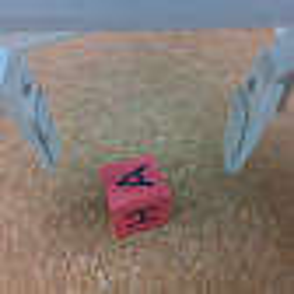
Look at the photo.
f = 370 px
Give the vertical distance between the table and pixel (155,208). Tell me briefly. Its height is 0.024m.
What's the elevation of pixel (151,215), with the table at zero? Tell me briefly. It's 0.017m up.
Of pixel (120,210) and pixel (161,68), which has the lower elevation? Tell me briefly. It's pixel (161,68).
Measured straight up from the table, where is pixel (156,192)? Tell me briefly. Its height is 0.035m.
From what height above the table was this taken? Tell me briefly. The camera is at 0.213m.
